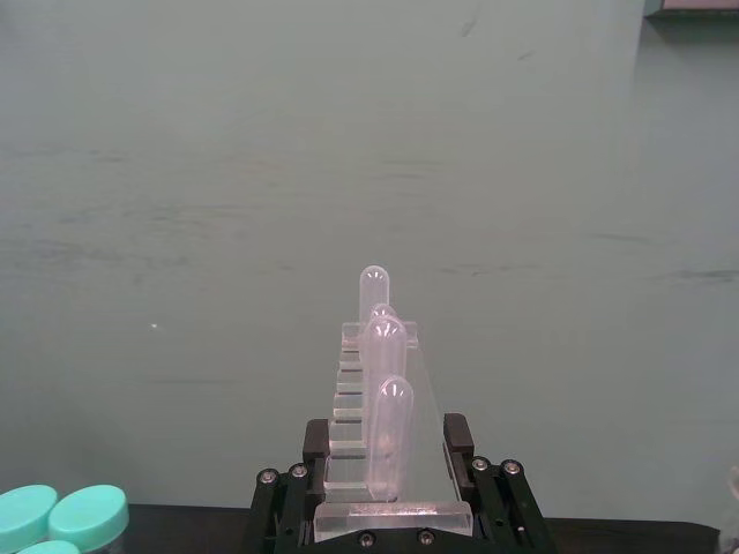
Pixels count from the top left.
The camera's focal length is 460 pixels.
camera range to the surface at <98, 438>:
67 cm.
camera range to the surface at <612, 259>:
58 cm.
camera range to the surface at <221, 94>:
54 cm.
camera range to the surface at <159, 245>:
59 cm.
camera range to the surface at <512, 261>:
58 cm.
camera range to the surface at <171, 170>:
57 cm.
